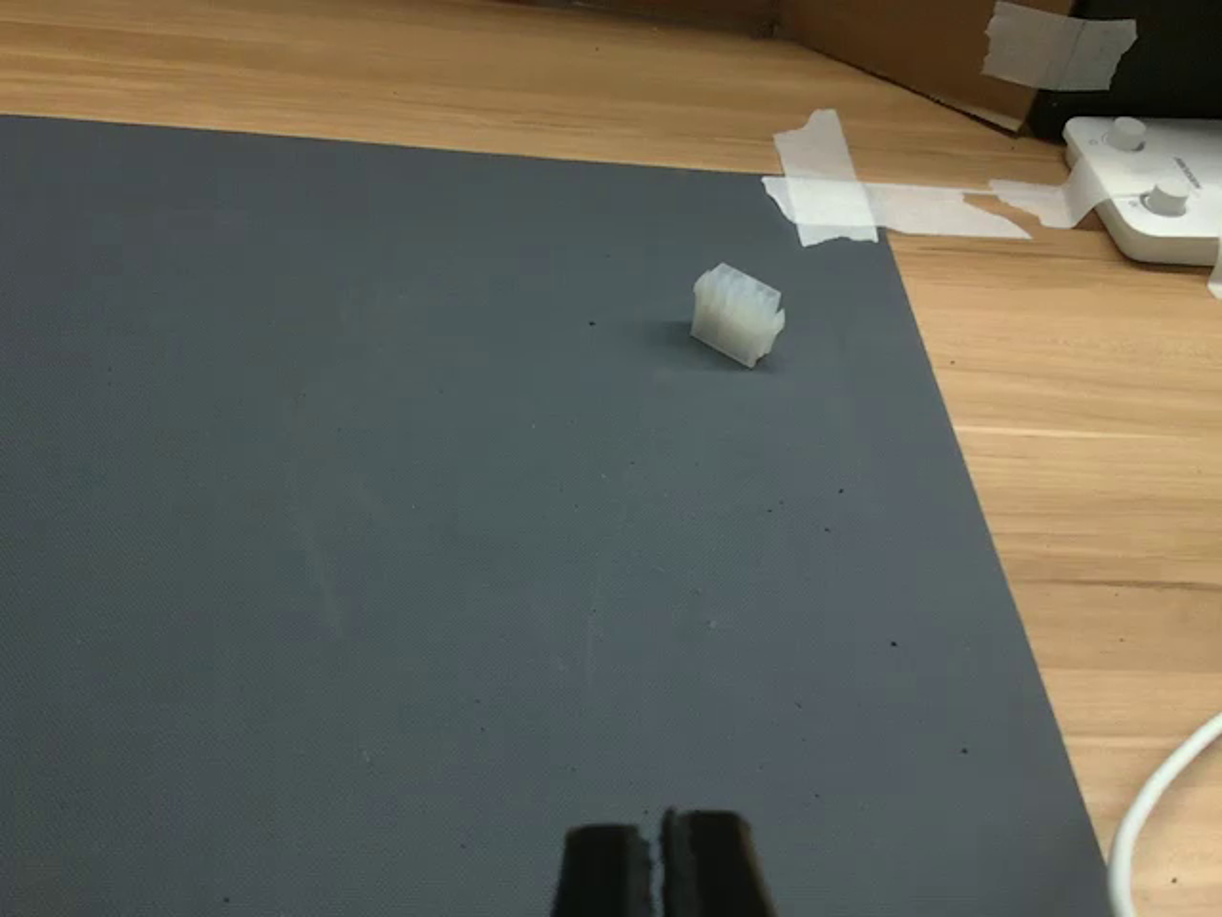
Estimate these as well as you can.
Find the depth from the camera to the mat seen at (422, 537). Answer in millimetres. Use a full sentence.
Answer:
The mat sits 311 mm from the camera.
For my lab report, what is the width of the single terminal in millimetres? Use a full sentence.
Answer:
Width-wise, the single terminal comes in at 31 mm.
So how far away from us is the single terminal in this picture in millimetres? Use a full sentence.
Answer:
From the look of it, the single terminal is 364 mm from the camera.
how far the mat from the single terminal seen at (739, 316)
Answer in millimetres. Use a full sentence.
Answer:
distance from the mat to the single terminal is roughly 124 mm
